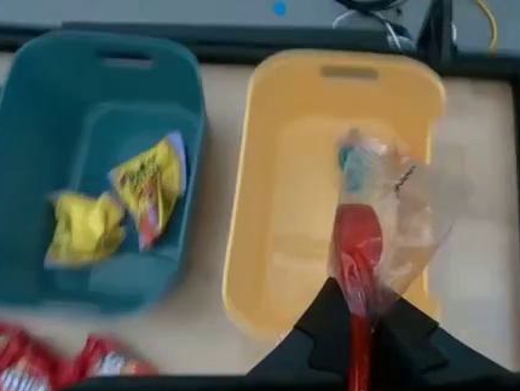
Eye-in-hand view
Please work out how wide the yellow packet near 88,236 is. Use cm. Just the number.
5.5
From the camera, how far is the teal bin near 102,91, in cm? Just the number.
34.6
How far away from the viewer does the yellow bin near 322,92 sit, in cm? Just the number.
32.5
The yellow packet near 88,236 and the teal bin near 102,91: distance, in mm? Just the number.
134
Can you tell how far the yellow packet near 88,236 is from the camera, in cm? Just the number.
30.8
